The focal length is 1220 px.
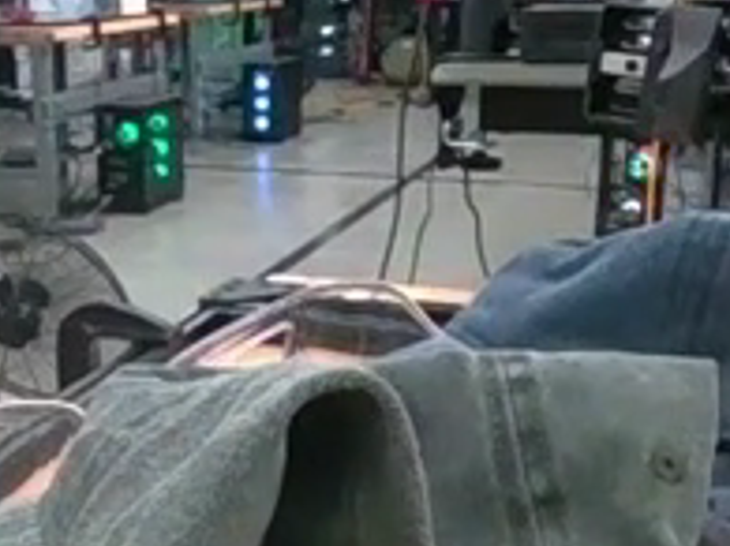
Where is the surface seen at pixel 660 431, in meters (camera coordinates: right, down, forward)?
(0.062, 0.035, 0.268)

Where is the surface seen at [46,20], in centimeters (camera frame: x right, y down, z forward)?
(-123.0, -96.8, 460.9)

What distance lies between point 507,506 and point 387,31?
5840 millimetres

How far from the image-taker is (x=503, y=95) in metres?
1.231

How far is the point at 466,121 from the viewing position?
1255 mm

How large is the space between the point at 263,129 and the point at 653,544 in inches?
216.42

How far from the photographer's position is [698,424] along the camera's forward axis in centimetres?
27.2

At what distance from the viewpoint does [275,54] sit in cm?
571.7

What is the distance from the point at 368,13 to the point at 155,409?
5.841 m

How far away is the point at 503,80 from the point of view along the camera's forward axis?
1207mm

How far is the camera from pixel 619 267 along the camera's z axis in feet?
1.303

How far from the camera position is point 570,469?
10.30 inches

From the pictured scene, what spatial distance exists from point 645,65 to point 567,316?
0.223 metres

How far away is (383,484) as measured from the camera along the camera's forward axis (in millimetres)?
189

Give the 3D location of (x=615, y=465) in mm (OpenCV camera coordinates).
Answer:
(52, 41, 263)

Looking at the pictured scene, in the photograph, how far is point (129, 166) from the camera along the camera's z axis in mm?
4856
